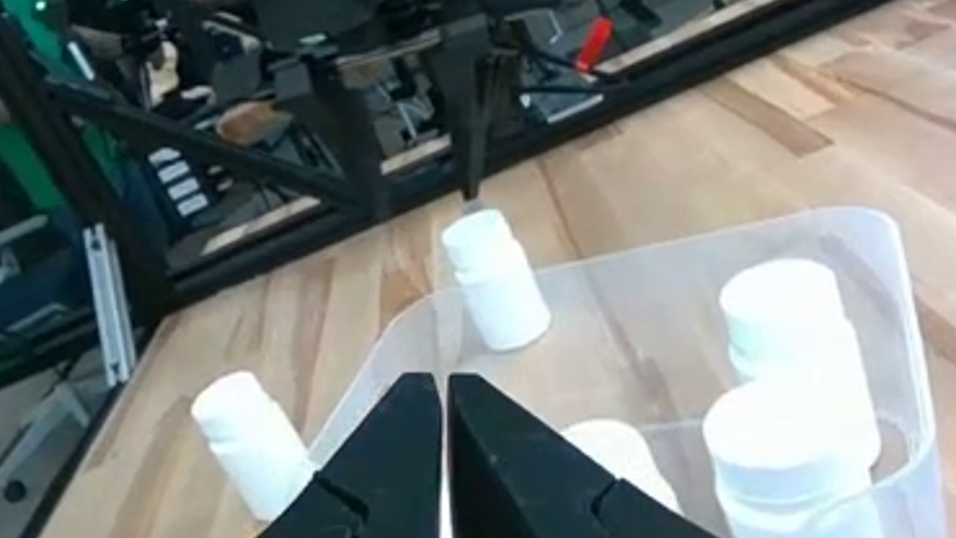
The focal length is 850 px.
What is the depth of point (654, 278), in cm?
35.1
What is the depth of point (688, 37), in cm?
75.9
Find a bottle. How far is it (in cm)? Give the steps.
Pixel: (254, 438)
Endpoints: (222, 465), (287, 422)
Apparent size = sqrt((287 - 222)^2 + (465 - 422)^2) = 78 px
Physical size ≈ 3.8 cm
Depth = focal length * physical size / apparent size = 850 * 3.8 / 78 = 41.4 cm
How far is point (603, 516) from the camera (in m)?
0.068
